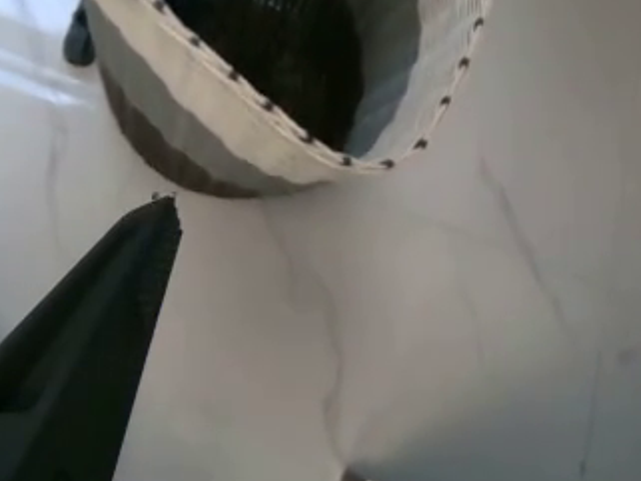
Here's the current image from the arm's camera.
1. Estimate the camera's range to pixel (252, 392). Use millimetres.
I'd say 896 millimetres.
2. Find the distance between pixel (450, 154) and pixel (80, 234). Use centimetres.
My estimate is 58.1 centimetres.
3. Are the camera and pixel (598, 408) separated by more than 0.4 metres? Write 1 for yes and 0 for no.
1
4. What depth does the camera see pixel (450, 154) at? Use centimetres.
Close to 106.5 centimetres.
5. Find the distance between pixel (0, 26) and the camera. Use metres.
It's 0.880 metres away.
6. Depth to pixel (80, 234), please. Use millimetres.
The depth is 864 millimetres.
